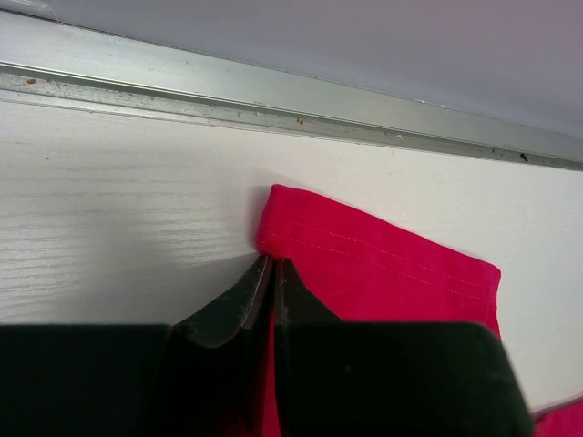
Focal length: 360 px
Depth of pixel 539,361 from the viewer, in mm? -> Around 229 mm.
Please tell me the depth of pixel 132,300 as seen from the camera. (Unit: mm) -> Around 128 mm.
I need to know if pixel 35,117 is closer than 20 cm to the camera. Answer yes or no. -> Yes.
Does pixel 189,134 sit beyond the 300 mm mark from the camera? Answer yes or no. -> No.
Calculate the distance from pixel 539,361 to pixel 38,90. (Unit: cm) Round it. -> Around 30 cm.
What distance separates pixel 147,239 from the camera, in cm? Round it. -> Around 13 cm.
